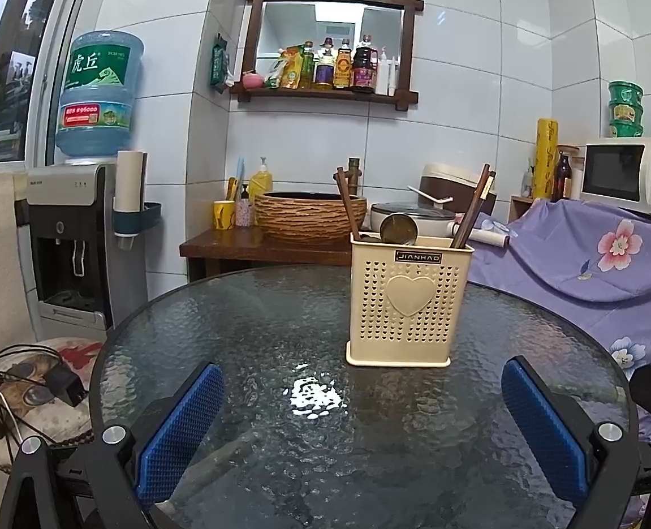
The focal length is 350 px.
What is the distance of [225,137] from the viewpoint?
136.5cm

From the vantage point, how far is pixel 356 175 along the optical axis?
4.376 ft

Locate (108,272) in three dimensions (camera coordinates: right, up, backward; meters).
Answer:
(-0.628, -0.024, -0.861)

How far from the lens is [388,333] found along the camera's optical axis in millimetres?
405

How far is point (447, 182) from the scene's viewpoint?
3.851 ft

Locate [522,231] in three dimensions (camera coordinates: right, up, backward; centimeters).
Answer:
(67.1, 11.3, -104.6)

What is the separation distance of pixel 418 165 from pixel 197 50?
99.4 cm

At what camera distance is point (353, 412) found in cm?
33.0

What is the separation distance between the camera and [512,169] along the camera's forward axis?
138.5 centimetres

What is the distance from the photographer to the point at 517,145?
53.32 inches

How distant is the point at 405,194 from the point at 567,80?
96.9cm

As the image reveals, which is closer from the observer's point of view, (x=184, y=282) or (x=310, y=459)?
(x=310, y=459)

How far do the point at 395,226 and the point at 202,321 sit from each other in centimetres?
32.6

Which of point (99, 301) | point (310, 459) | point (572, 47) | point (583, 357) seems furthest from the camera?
point (572, 47)

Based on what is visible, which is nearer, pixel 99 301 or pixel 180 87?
pixel 99 301

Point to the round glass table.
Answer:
(228,333)

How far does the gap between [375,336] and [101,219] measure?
813 millimetres

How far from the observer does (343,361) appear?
0.431 m
